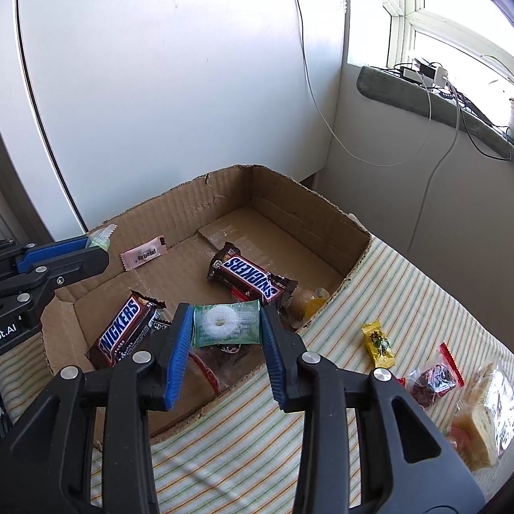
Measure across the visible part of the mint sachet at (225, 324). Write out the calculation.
Real size ≈ 2.1 cm
Endpoints: (225, 304), (227, 345)
Size in the image = √((227 − 225)² + (345 − 304)²) = 41 px
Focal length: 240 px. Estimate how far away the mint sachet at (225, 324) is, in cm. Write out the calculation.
Depth = focal length × real size ÷ size in the image = 240 × 2.1 ÷ 41 = 12.3 cm
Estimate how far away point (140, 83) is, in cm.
21.0
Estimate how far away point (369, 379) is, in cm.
6.3
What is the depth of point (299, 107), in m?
0.413
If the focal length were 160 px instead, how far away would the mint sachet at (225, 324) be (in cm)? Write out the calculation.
Depth = focal length × real size ÷ size in the image = 160 × 2.1 ÷ 41 = 8.2 cm
